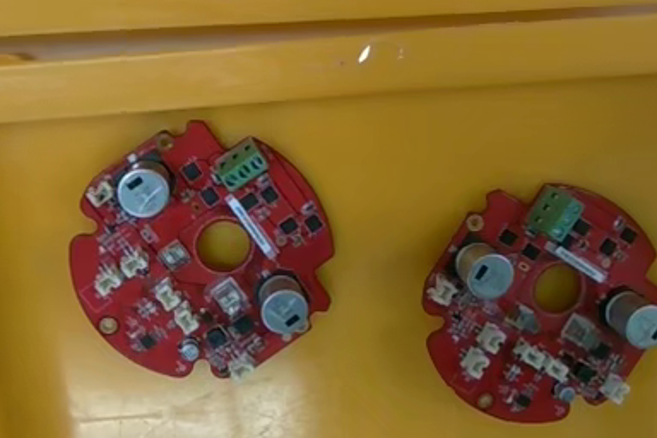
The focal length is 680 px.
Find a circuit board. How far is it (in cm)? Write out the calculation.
Pixel: (142, 276)
Endpoints: (95, 325), (307, 183)
Size in pixels = √((307 − 95)² + (325 − 183)²) = 255 px
Physical size ≈ 9.2 cm
Depth = focal length × physical size ÷ size in pixels = 680 × 9.2 ÷ 255 = 24.5 cm
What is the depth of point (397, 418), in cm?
27.0
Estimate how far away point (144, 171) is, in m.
0.22
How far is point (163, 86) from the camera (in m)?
0.17
